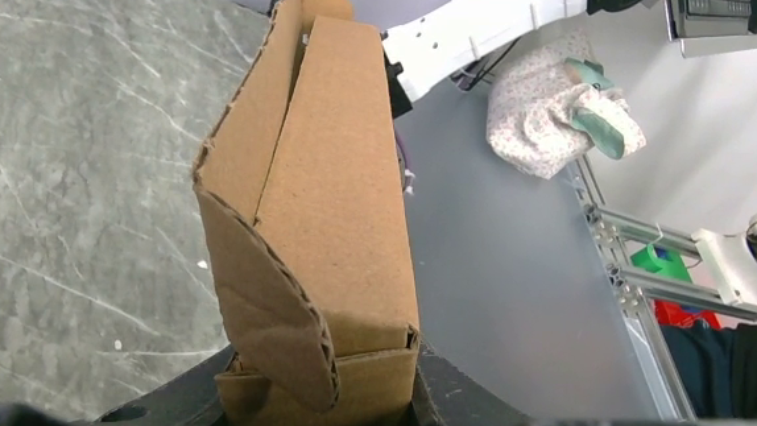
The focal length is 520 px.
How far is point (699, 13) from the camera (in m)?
0.59
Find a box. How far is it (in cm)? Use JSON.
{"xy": [297, 177], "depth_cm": 10.8}
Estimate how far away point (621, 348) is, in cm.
72.2
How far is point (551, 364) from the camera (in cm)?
63.9
